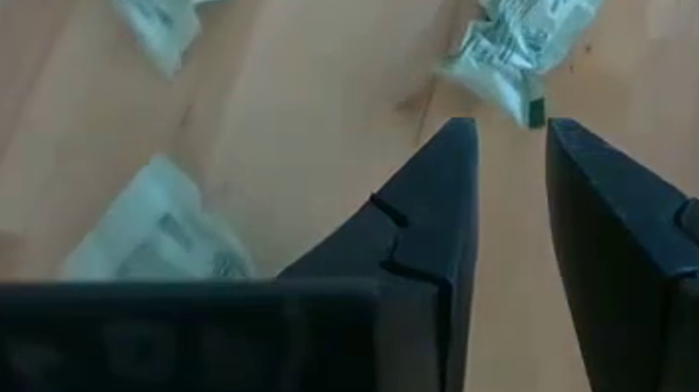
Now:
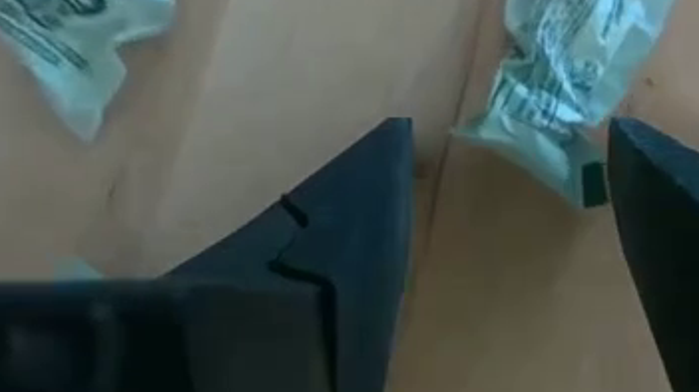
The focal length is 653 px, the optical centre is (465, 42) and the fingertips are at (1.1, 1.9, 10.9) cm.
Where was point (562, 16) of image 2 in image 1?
out of view
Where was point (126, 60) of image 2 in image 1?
[200, 18]
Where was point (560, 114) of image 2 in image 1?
[514, 60]
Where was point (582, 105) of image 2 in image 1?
[532, 58]
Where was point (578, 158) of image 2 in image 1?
[526, 95]
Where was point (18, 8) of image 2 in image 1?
out of view
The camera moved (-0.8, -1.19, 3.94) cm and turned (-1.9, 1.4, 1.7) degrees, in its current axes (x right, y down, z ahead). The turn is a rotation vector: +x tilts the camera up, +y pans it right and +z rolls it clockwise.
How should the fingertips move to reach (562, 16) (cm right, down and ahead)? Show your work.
Same point in image 1: out of view, so can't triangulate
Depth ≈ 11.3 cm
Right of the camera = (x − centre x) × depth / focal length = (562 − 465) × 11.3 / 653 = 1.7 cm
Down from the camera = (y − centre y) × depth / focal length = (16 − 42) × 11.3 / 653 = -0.4 cm
Offset = (right, down, depth) − fingertips = (1.7, -0.4, 11.3) − (1.1, 1.9, 10.9) = (0.6, -2.3, 0.4) cm
If I closed now, would that point be between the fingertips? no
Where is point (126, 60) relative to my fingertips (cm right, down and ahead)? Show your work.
Same point in image 1: (200, 18)
Lens distortion: small
Corrected for the turn = (200, 18) rotated by (1.9, -1.4, -1.7) degrees = (180, 4)
Parallax in y = 4 − 60 = -56 px
Pixels from centre = 4 − 42 = -38 px
Depth = (focal length × move down − pixels from centre × move ahead) / parallax = (653 × (-1.19) − (-38) × 3.94) / (-56) = (-777.07 − (-149.72)) / (-56) = -627.35 / (-56) = 11.2 cm
Right of the camera = (x − centre x) × depth / focal length = (126 − 465) × 11.2 / 653 = -5.8 cm
Down from the camera = (y − centre y) × depth / focal length = (60 − 42) × 11.2 / 653 = 0.3 cm
Offset = (right, down, depth) − fingertips = (-5.8, 0.3, 11.2) − (1.1, 1.9, 10.9) = (-6.9, -1.6, 0.3) cm
If I closed now, would that point be between the fingertips? no
